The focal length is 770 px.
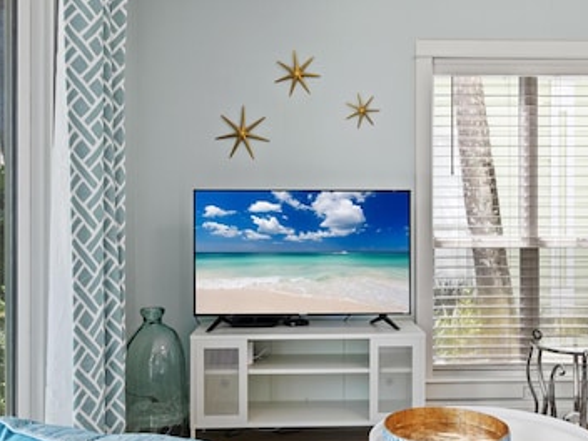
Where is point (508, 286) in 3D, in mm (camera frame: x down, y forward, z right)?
(364, 4204, 1188)

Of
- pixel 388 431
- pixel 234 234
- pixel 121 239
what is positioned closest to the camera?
pixel 388 431

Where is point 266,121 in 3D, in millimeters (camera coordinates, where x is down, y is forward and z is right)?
(-534, 4118, -146)

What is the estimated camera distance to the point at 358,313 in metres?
3.90

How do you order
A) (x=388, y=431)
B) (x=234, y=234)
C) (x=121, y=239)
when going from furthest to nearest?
(x=234, y=234) → (x=121, y=239) → (x=388, y=431)

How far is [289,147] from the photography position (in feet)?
13.5

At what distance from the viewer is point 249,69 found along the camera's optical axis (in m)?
4.12

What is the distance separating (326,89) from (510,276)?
1440 millimetres

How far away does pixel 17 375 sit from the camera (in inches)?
114

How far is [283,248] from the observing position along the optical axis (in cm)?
388

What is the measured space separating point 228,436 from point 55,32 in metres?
2.21

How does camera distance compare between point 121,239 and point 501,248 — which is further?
point 501,248

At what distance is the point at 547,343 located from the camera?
3744 mm

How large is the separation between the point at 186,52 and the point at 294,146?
765 mm

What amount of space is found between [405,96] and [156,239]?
1.54 metres

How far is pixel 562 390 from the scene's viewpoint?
13.6ft

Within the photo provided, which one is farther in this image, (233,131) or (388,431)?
(233,131)

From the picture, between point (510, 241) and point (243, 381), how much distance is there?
164 centimetres

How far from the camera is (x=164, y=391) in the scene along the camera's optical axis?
380cm

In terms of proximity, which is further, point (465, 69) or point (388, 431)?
point (465, 69)

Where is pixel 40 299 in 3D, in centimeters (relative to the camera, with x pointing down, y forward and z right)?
(30, 297, -96)

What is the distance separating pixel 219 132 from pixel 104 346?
57.9 inches

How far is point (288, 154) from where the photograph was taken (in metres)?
4.12
